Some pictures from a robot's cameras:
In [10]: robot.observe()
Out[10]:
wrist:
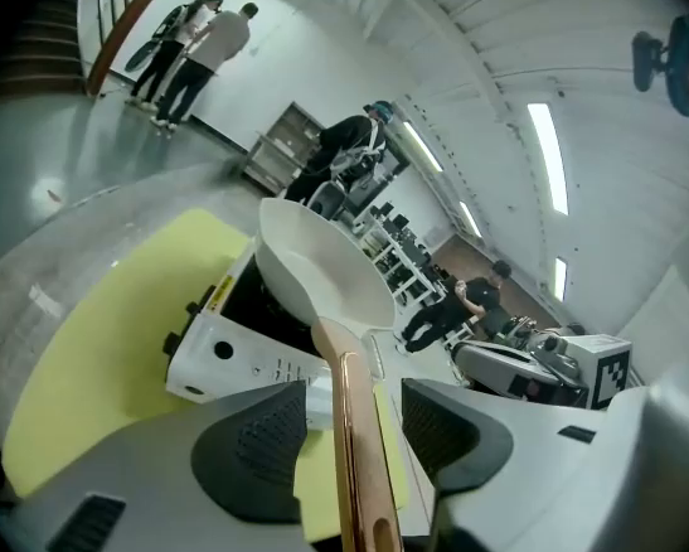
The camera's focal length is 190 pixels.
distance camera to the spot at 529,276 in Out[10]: 10.5 feet.
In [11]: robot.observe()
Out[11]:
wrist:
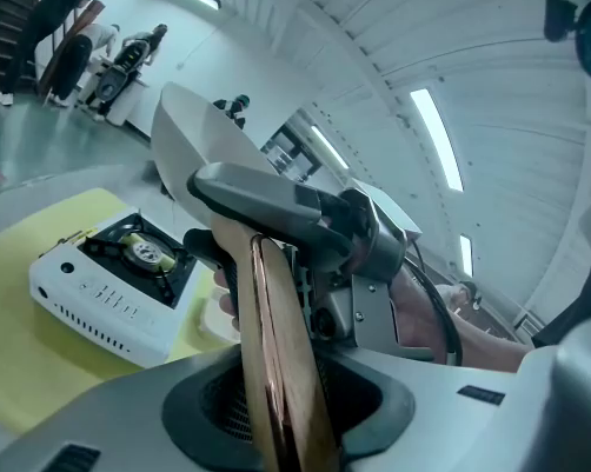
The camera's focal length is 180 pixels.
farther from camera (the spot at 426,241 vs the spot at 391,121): The spot at 426,241.
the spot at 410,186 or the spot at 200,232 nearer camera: The spot at 200,232.
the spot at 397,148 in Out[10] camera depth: 14.9 feet.
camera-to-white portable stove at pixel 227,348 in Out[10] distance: 0.7 feet.
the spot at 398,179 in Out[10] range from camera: 15.9 feet.
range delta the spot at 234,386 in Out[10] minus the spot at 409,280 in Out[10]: -8.8 feet.
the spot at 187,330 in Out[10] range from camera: 0.6 feet.
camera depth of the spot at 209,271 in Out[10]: 1.1 feet.
